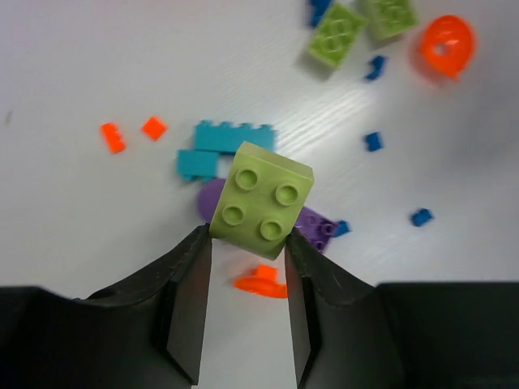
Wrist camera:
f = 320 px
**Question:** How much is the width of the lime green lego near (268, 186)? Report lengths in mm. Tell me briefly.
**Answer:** 31 millimetres or so.

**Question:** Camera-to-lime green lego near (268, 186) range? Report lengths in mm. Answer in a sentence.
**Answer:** I'd estimate 122 millimetres.

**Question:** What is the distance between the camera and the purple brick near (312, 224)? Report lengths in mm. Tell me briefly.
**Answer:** About 263 millimetres from the camera.

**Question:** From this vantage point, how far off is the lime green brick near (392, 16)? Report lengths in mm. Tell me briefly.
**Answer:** About 263 millimetres.

